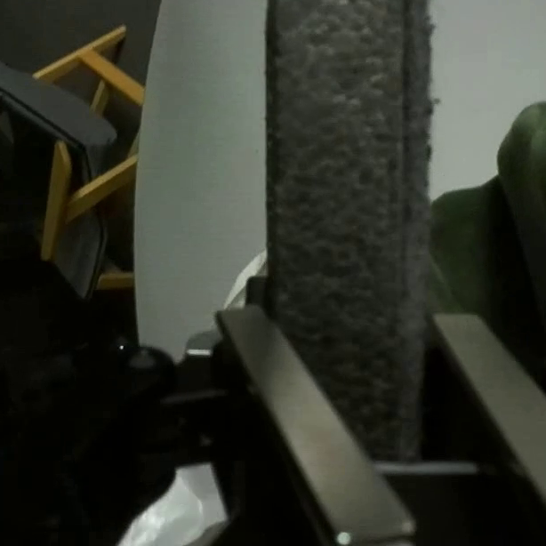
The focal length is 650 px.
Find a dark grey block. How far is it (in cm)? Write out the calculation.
Location: (347, 18)
Opposite edges: (268, 207), (428, 207)
Size in the image = 428 - 268 = 160 px
Real size ≈ 2.7 cm
Distance = focal length × real size / size in the image = 650 × 2.7 / 160 = 11.0 cm
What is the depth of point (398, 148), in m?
0.109
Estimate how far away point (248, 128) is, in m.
0.386
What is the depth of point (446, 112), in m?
0.285
